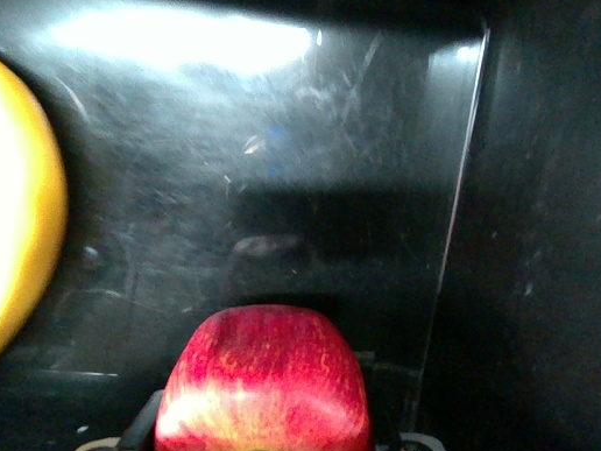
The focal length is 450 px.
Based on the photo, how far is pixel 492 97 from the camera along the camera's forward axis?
165 mm

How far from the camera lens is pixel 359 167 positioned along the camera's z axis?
18.1cm

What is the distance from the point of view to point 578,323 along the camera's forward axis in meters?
0.110

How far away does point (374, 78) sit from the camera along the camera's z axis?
0.173 metres

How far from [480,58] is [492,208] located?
0.193 ft

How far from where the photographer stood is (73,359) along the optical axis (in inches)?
7.77

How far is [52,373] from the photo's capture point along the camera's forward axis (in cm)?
19.9

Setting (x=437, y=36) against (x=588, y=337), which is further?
(x=437, y=36)

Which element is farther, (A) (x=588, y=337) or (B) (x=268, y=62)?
(B) (x=268, y=62)

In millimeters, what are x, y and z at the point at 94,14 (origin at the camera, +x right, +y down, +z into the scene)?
(-75, -77, 165)

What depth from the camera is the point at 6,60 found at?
16.8 cm

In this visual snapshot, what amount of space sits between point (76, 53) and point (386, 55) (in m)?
0.116

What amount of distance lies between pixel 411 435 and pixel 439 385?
72mm

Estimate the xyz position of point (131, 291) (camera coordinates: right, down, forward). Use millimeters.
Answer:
(-72, 28, 190)

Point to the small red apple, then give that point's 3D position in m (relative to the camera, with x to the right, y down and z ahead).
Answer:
(266,386), at (-0.009, 0.043, 0.118)

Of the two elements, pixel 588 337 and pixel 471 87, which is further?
pixel 471 87

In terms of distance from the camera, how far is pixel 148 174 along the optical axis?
0.587 feet

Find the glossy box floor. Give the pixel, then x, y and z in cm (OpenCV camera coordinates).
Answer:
[270, 163], at (-1.2, -2.4, 17.9)

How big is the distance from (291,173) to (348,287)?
0.178ft
